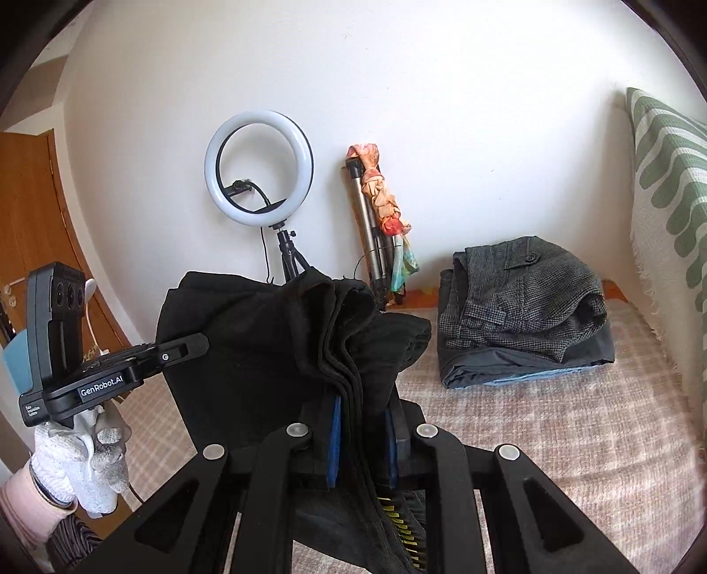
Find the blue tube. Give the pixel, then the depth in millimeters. No blue tube visible.
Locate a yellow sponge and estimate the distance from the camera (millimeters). Not in the image.
